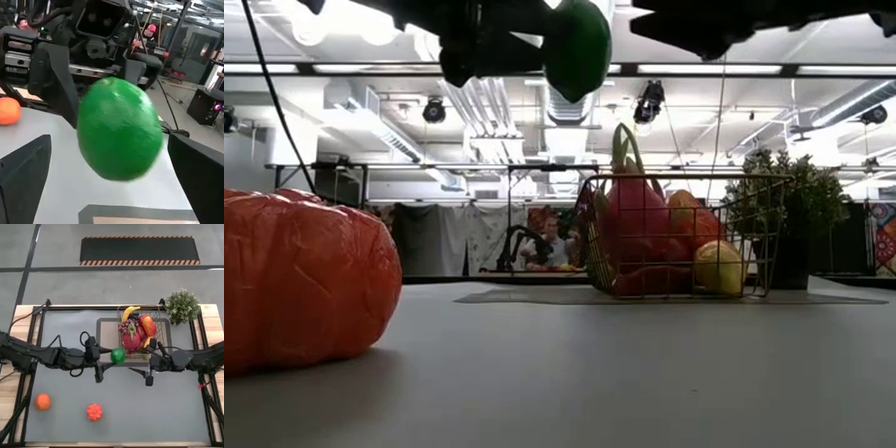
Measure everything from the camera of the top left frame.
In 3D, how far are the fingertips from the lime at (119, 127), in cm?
Looks like 1 cm.
